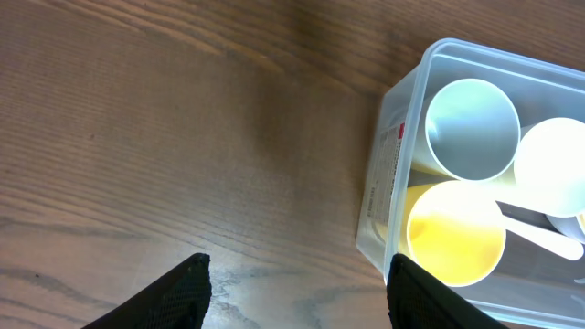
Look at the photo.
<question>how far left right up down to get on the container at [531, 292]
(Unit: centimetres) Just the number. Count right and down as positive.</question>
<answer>25.2, 18.7</answer>
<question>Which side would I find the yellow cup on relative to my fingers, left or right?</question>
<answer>right</answer>
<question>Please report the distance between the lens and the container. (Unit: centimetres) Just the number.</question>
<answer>31.2</answer>
